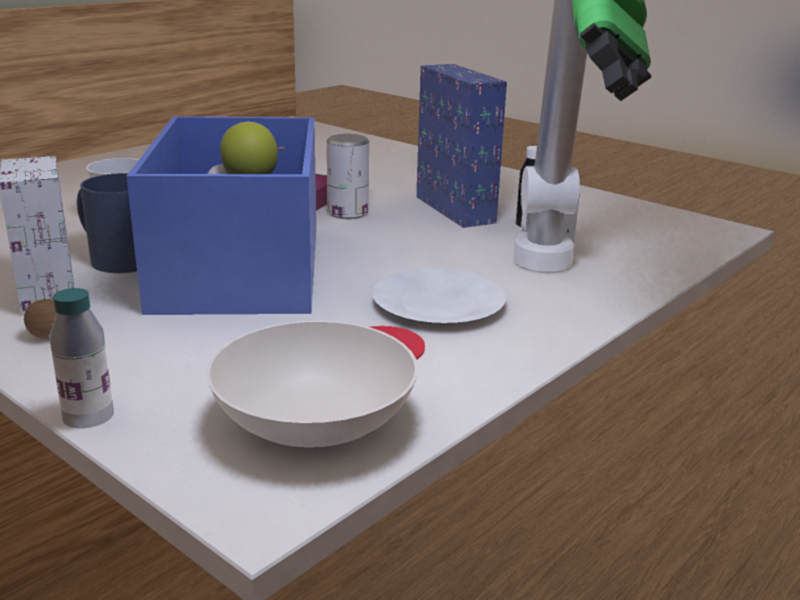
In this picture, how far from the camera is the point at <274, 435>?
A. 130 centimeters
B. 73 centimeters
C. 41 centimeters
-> B. 73 centimeters
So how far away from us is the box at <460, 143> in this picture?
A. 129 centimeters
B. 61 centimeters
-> A. 129 centimeters
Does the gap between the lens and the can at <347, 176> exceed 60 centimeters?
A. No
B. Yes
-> B. Yes
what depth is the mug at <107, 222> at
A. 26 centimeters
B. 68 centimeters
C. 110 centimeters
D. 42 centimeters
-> C. 110 centimeters
